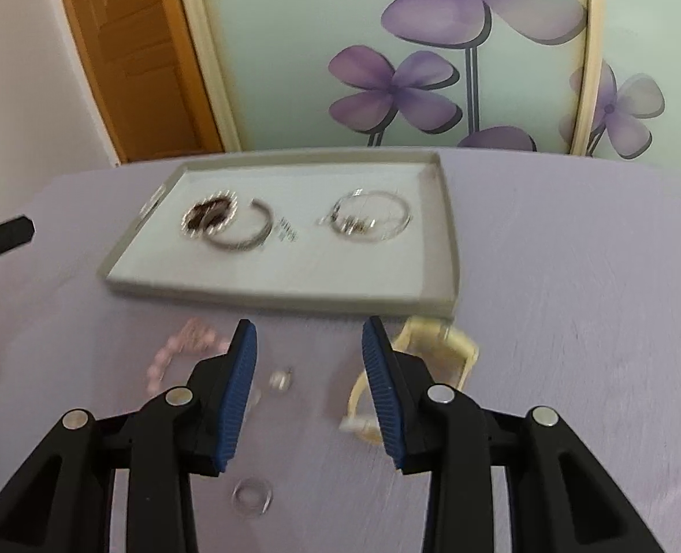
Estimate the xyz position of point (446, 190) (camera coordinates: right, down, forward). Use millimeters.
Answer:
(93, -72, 291)

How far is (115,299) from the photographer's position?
0.277 m

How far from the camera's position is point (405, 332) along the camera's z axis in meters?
0.200

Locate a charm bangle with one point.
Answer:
(372, 215)

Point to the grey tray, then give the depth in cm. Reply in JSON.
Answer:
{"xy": [450, 232], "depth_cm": 26.9}

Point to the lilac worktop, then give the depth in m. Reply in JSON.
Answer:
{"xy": [600, 325], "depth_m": 0.212}

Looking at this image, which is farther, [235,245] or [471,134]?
[471,134]

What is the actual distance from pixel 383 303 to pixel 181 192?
282 millimetres

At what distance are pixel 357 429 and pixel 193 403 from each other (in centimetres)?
11.9

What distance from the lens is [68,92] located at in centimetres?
119.5

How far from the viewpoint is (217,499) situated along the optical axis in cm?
16.6

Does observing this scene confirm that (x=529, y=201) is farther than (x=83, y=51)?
No

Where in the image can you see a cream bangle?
(450, 345)

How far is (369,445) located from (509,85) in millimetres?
713

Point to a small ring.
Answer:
(253, 496)

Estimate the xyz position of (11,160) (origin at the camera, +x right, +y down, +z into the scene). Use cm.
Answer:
(-143.1, -46.4, 98.5)

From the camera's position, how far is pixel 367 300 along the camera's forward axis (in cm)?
22.3

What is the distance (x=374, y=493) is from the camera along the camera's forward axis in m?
0.165

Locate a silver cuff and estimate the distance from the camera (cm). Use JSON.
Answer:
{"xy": [248, 232], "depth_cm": 32.0}

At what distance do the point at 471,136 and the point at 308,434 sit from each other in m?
0.711

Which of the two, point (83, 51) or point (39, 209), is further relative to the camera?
point (83, 51)

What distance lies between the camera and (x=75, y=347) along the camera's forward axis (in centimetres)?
24.2

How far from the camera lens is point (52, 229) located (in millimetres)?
381
